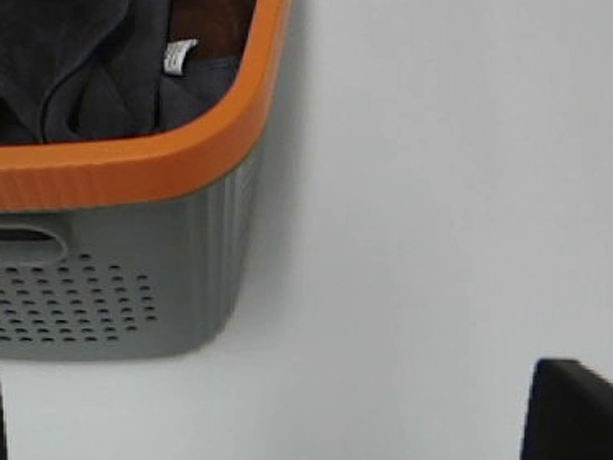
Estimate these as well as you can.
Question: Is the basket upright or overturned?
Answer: Upright.

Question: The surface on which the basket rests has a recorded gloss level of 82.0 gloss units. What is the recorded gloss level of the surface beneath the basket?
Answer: The recorded gloss level of the surface is 82.0 gloss units.

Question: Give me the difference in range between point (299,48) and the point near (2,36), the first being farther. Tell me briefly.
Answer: 131 mm more distance.

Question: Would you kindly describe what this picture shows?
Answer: The picture shows a grey plastic basket with an orange rim, holding dark fabric, on a plain white surface, with dark objects partly visible at the lower edges.

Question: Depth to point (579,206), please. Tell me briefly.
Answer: Roughly 499 mm.

